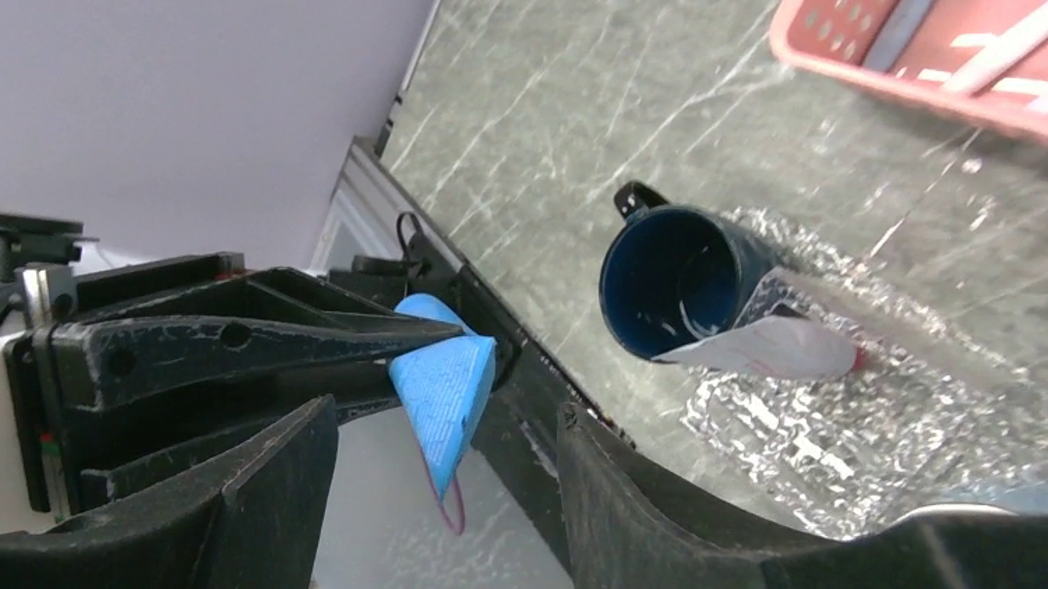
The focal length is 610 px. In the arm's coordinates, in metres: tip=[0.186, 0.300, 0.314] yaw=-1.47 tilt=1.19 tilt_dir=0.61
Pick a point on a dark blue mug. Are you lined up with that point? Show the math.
Dark blue mug: pixel (684, 268)
Spot straight below the gripper: (869, 390)
Gap right in the image ~ -0.100 m
Gap up in the image ~ 0.081 m
Image right, in the arm's axes = (cos(yaw), sin(yaw)) = (cos(-1.47), sin(-1.47)) = (0.101, -0.995)
Image up, in the arm's axes = (-sin(yaw), cos(yaw)) = (0.995, 0.101)
Move = gap right * image right + gap up * image up = -0.100 * (0.101, -0.995) + 0.081 * (0.995, 0.101) = (0.070, 0.108) m
Goal = tip + move = (0.186, 0.300) + (0.070, 0.108) = (0.256, 0.408) m
Distance to move = sqrt(0.070**2 + 0.108**2) = 0.129 m
Lined up (within 0.02 m)? 0.129 >= 0.02, so no
